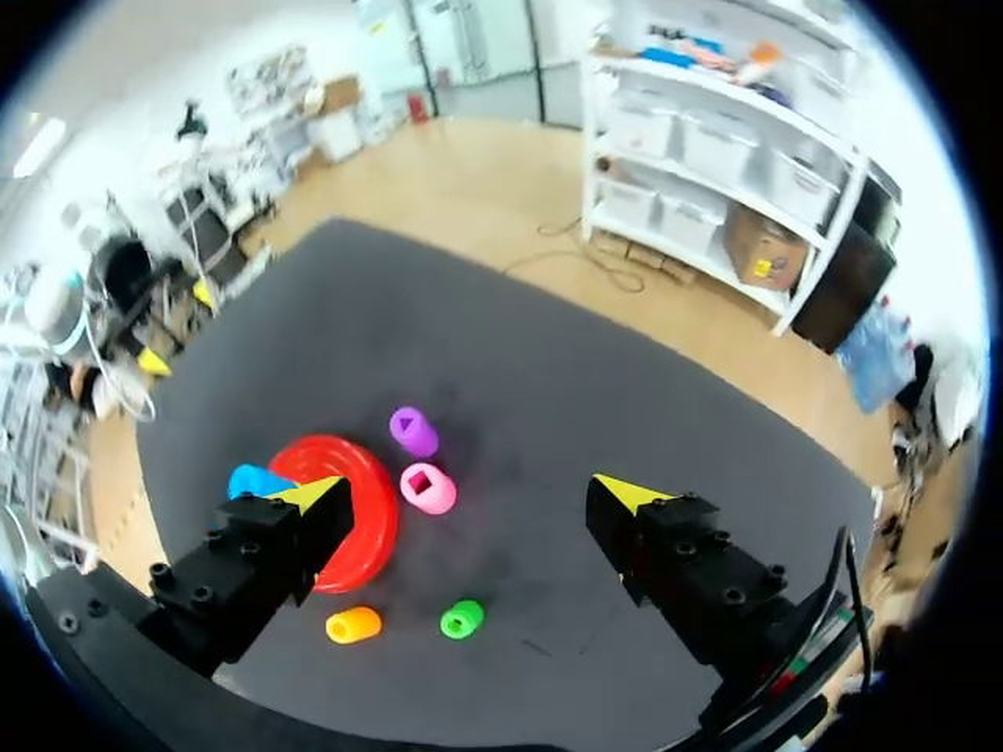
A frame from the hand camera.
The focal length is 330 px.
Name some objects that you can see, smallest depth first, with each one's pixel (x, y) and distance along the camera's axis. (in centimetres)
- green cylinder: [463, 619]; 19.3 cm
- orange cylinder: [356, 624]; 20.2 cm
- red plate: [369, 545]; 25.9 cm
- pink cylinder: [425, 488]; 28.0 cm
- purple cylinder: [409, 426]; 28.7 cm
- white storage bin: [640, 122]; 88.0 cm
- white storage bin: [691, 215]; 109.0 cm
- white shelf: [713, 262]; 120.0 cm
- white storage bin: [629, 204]; 127.5 cm

